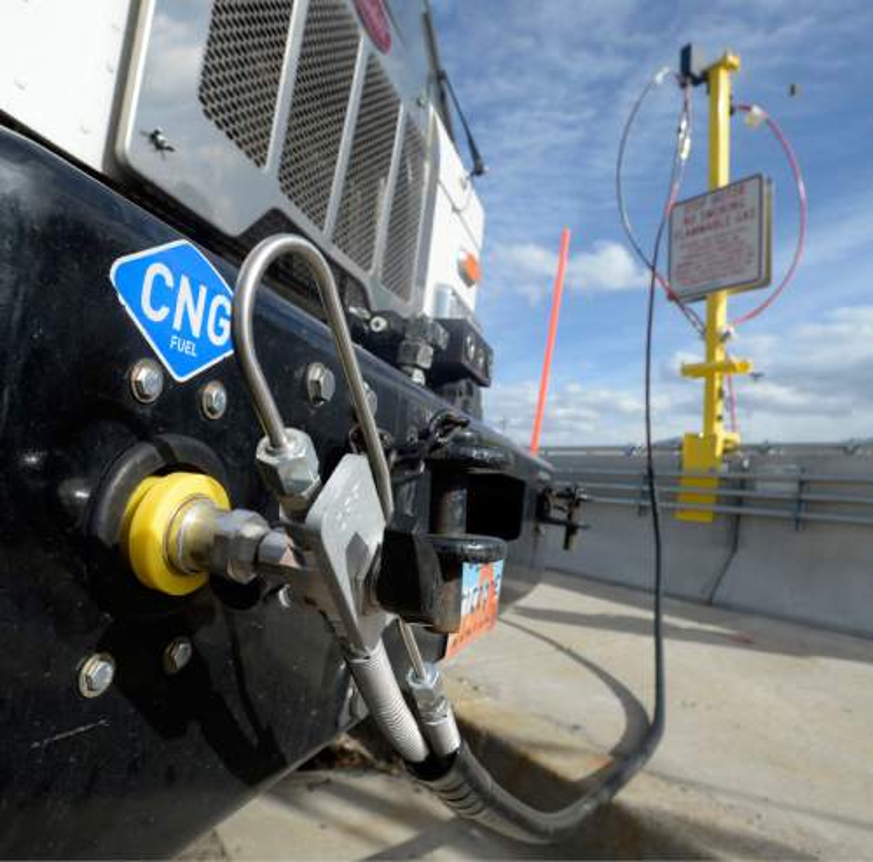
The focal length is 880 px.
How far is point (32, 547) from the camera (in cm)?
58.6
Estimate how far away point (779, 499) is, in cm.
288.4
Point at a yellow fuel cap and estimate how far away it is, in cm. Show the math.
Location: (159, 524)
Edge pixels: (149, 587), (180, 473)
Span in the image = sqrt((180 - 149)**2 + (587 - 473)**2) = 118 px
Physical span ~ 8.6 cm
Depth = focal length * physical span / span in the image = 880 * 8.6 / 118 = 64.1 cm
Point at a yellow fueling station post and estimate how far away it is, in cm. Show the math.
Location: (714, 328)
Edge pixels: (704, 520), (728, 53)
Span in the image = sqrt((728 - 704)**2 + (520 - 53)**2) = 468 px
Physical span ~ 179.2 cm
Depth = focal length * physical span / span in the image = 880 * 179.2 / 468 = 337.0 cm
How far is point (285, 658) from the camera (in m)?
0.795
